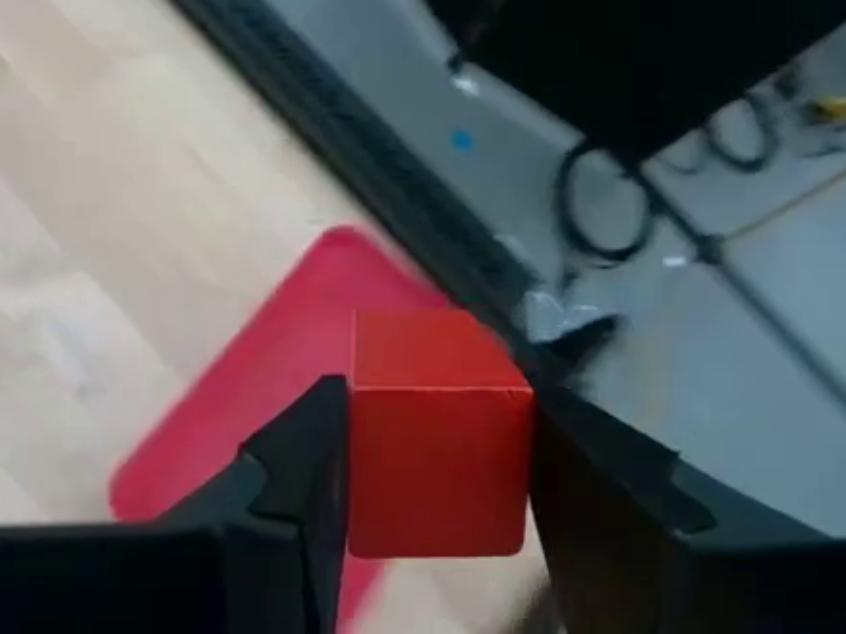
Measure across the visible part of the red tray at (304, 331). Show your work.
Real size ~ 17.5 cm
Edges: (132, 454), (393, 263)
Apparent size = sqrt((393 - 132)**2 + (454 - 263)**2) = 323 px
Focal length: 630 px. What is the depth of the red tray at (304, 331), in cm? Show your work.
Distance from the camera = focal length * real size / apparent size = 630 * 17.5 / 323 = 34.1 cm
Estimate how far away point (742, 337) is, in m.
1.654
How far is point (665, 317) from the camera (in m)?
1.591
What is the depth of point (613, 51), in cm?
138.0
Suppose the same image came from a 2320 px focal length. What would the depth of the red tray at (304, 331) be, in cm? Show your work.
Distance from the camera = focal length * real size / apparent size = 2320 * 17.5 / 323 = 125.7 cm
